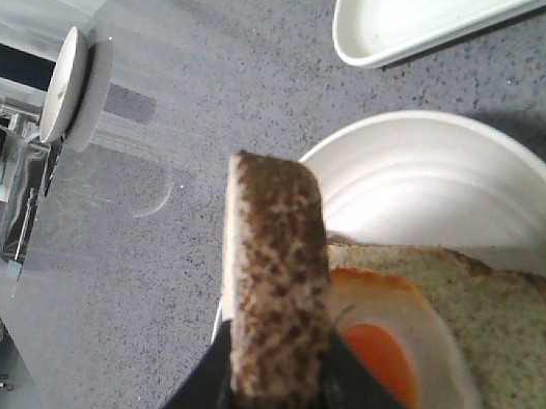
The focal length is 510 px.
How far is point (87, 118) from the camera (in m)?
0.81
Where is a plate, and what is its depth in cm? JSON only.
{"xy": [73, 82], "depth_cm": 87.4}
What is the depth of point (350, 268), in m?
0.19
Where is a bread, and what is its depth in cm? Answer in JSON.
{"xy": [276, 264], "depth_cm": 8.9}
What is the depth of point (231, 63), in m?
0.39
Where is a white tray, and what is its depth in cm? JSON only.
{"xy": [389, 19], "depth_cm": 24.6}
